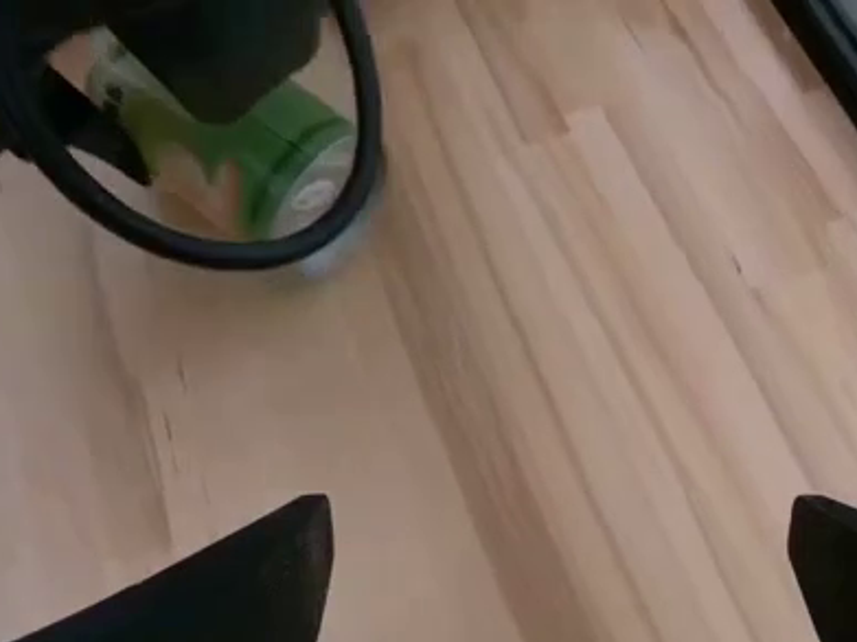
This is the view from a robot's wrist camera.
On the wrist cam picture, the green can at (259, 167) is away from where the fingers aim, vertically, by 4.4 centimetres up.
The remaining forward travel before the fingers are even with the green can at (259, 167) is 18.1 centimetres.
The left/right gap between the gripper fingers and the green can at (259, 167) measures 10.2 centimetres to the left.
